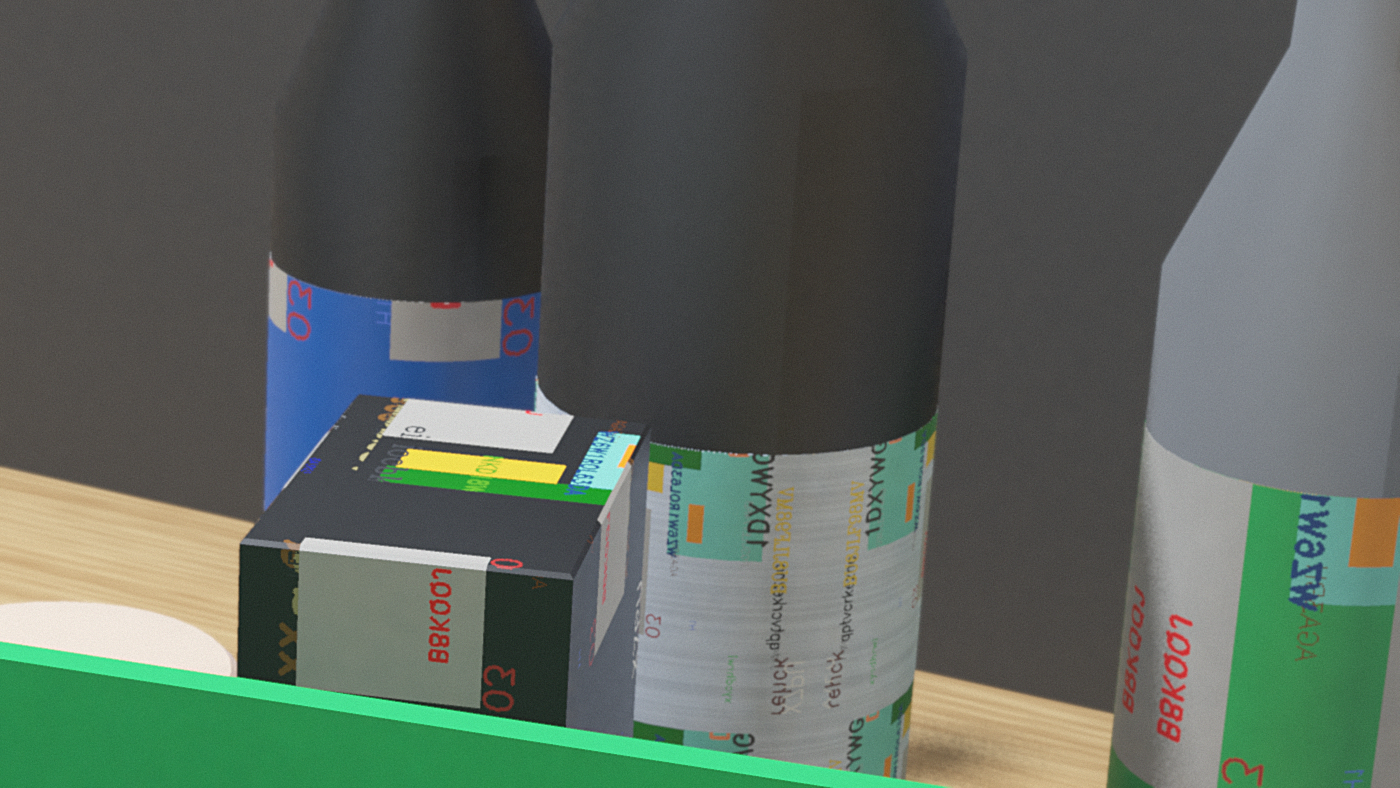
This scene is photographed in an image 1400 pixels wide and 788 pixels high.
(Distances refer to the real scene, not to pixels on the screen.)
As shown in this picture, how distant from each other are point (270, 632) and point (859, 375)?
15.7cm

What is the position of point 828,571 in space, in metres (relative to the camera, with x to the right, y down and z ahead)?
(0.027, 0.037, 0.705)

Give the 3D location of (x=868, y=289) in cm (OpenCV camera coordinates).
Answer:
(3.5, -2.1, 68.9)

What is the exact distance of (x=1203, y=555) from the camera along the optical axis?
721 millimetres

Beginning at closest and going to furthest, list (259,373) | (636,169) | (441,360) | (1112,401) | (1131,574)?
(636,169) → (1131,574) → (441,360) → (1112,401) → (259,373)

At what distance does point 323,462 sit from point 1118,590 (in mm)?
385

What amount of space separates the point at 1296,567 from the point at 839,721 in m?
0.103

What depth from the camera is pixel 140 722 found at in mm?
528

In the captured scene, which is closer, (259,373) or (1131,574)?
(1131,574)

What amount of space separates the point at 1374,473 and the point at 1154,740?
8.2 centimetres

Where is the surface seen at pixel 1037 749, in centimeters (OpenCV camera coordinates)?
(9.5, 10.0, 94.2)

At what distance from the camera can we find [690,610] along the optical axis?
703 mm

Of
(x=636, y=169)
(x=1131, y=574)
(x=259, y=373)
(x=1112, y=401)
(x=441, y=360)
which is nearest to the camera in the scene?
(x=636, y=169)

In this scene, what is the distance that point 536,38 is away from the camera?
80.7cm

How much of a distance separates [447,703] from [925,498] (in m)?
0.170

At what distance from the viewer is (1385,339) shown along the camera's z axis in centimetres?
69.4

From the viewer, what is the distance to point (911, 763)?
92.8 cm

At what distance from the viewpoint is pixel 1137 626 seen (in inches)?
29.32

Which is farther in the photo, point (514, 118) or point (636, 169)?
point (514, 118)

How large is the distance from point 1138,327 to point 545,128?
212 mm

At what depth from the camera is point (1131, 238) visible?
3.047 ft

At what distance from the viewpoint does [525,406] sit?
32.26 inches

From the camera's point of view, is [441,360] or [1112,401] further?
[1112,401]
